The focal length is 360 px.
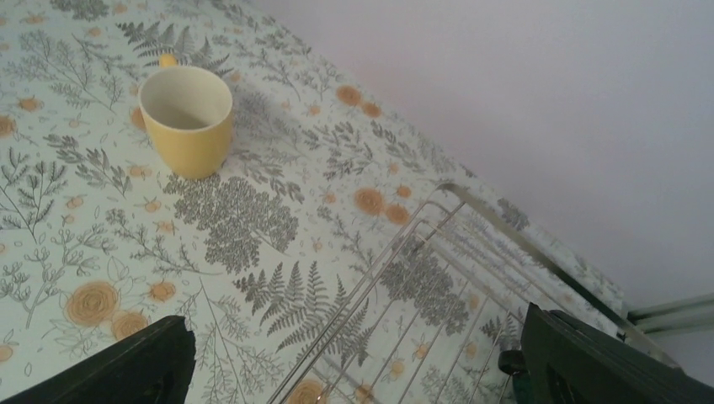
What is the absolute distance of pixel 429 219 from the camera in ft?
1.588

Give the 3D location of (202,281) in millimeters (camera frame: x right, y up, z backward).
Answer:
(-156, -76, -359)

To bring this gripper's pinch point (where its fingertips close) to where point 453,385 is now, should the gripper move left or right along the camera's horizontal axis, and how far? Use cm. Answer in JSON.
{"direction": "right", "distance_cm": 10.0}

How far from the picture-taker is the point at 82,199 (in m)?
0.361

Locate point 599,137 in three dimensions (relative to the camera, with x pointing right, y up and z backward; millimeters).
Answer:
(277, 78, -413)

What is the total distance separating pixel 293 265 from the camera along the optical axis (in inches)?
15.60

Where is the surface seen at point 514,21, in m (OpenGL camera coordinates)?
(0.168, 0.198, -0.386)

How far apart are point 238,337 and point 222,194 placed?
0.158m

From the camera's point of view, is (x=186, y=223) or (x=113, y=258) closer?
(x=113, y=258)

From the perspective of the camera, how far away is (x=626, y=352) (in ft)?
0.222

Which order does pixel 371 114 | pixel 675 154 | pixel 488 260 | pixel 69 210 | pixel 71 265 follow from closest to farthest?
pixel 71 265, pixel 69 210, pixel 675 154, pixel 488 260, pixel 371 114

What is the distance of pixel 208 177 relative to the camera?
414mm

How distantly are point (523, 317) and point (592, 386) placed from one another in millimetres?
425

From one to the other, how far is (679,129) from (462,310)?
0.294 m

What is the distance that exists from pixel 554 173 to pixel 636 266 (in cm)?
17.6

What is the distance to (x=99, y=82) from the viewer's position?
1.404 feet

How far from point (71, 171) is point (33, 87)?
0.394 feet

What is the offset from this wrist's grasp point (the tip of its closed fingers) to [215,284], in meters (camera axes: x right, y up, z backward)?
(-0.146, -0.045, -0.267)

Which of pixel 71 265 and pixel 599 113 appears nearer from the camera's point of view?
pixel 71 265

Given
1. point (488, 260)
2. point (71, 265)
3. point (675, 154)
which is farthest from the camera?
point (488, 260)

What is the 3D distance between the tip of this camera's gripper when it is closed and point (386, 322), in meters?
0.318

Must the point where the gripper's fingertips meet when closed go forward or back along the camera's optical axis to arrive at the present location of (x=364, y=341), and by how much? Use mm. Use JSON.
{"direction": "forward", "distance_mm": 285}

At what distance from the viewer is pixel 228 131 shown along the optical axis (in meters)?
0.365

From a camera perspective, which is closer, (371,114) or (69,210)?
(69,210)

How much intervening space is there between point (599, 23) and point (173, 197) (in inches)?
18.39

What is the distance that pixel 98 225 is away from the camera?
0.354 metres

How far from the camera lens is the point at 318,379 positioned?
350 mm
